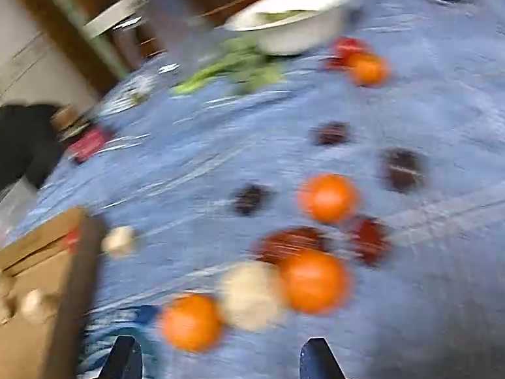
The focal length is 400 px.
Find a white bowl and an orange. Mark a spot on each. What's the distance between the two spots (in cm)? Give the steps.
White bowl: pixel (298, 34), depth ≈ 39.2 cm
Orange: pixel (190, 323), depth ≈ 22.3 cm
Gap across the image ≈ 29.2 cm
Depth gap = 39.2 − 22.3 = 16.9 cm
Straight-line distance = √(gap across the image² + depth gap²) = √(29.2² + 16.9²) = 33.7 cm
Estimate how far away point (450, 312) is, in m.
0.17
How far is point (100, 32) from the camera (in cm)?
118.6
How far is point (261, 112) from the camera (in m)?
0.38
